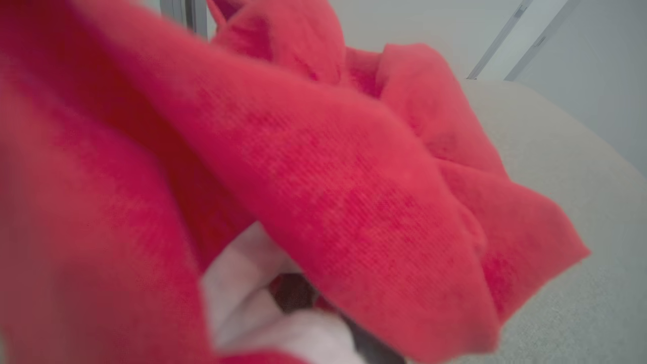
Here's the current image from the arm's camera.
Compare the spot at pixel (568, 319) with the spot at pixel (599, 286): which one is closer to the camera?
A. the spot at pixel (568, 319)
B. the spot at pixel (599, 286)
Answer: A. the spot at pixel (568, 319)
Let me know the depth of the spot at pixel (596, 315).
A. 10.7 centimetres
B. 20.6 centimetres
C. 5.6 centimetres
D. 39.6 centimetres
Answer: B. 20.6 centimetres
What distance separates the spot at pixel (573, 283) from the camera?
A. 8.1 centimetres
B. 22.1 centimetres
C. 13.4 centimetres
Answer: B. 22.1 centimetres
How far would I have to move to get from the spot at pixel (599, 286) to the spot at pixel (596, 315) in a straight line?
A. 7.2 centimetres
B. 14.6 centimetres
C. 3.6 centimetres
Answer: C. 3.6 centimetres
Is the spot at pixel (572, 317) more than 9 centimetres from where the picture was taken?
A. No
B. Yes
Answer: B. Yes
